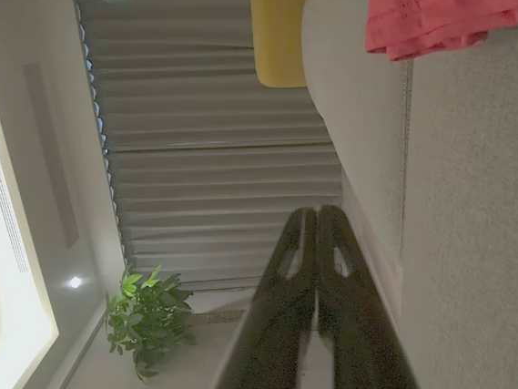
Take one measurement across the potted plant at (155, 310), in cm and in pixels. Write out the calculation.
Actual size: about 69.0 cm
Edges: (110, 347), (181, 289)
Size in pixels = sqrt((181 - 110)^2 + (347 - 289)^2) = 92 px
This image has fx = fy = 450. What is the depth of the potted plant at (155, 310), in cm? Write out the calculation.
Depth = focal length * actual size / size in pixels = 450 * 69.0 / 92 = 337.5 cm
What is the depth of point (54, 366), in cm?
343.1
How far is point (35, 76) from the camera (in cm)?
336.7
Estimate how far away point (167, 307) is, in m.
3.47
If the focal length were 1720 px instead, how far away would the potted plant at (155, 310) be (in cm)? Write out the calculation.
Depth = focal length * actual size / size in pixels = 1720 * 69.0 / 92 = 1290.0 cm
